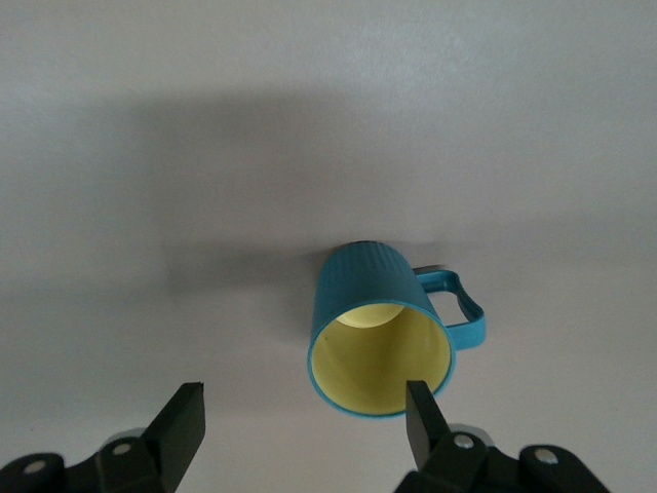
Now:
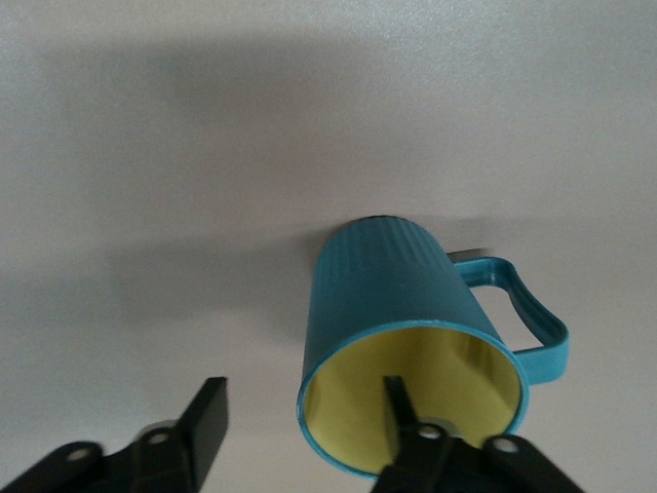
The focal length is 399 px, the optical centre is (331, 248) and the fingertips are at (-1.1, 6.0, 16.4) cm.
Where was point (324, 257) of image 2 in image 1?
[324, 272]
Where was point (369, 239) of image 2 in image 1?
[355, 257]
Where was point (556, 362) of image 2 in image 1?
[475, 332]
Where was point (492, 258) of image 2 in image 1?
[445, 271]
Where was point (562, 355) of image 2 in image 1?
[481, 328]
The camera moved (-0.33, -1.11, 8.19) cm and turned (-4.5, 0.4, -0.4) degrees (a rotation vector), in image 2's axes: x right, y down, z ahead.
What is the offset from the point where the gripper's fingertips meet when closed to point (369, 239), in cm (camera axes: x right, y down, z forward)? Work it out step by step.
Same point in image 1: (355, 257)
Lens distortion: small
Without the rotation = (355, 257) rotated by (4.5, -0.4, 0.4) degrees = (352, 226)
Shift in x = 352 - 369 = -17 px
Pixels from centre = 352 - 331 = 21 px
Depth = (focal length * move right - pixels from centre * move ahead) / shift = (399 * (-0.33) - 21 * 8.19) / (-17) = (-131.67 - 171.99) / (-17) = -303.66 / (-17) = 17.9 cm
Right of the camera = (x - centre x) * depth / focal length = (369 - 331) * 17.9 / 399 = 1.7 cm
Down from the camera = (y - centre y) * depth / focal length = (239 - 248) * 17.9 / 399 = -0.4 cm
Offset = (right, down, depth) - fingertips = (1.7, -0.4, 17.9) - (-1.1, 6.0, 16.4) = (2.8, -6.4, 1.5) cm
Would closing now pinch that exact spot? no
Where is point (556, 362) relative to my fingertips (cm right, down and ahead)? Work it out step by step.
Same point in image 1: (475, 332)
Lens distortion: small
Without the rotation = (475, 332) rotated by (4.5, -0.4, 0.4) degrees = (469, 301)
Shift in x = 469 - 556 = -87 px
Pixels from centre = 469 - 331 = 138 px
Depth = (focal length * move right - pixels from centre * move ahead) / shift = (399 * (-0.33) - 138 * 8.19) / (-87) = (-131.67 - 1130.22) / (-87) = -1261.89 / (-87) = 14.5 cm
Right of the camera = (x - centre x) * depth / focal length = (556 - 331) * 14.5 / 399 = 8.2 cm
Down from the camera = (y - centre y) * depth / focal length = (362 - 248) * 14.5 / 399 = 4.1 cm
Offset = (right, down, depth) - fingertips = (8.2, 4.1, 14.5) - (-1.1, 6.0, 16.4) = (9.3, -1.9, -1.9) cm
Would closing now pinch that exact spot? no
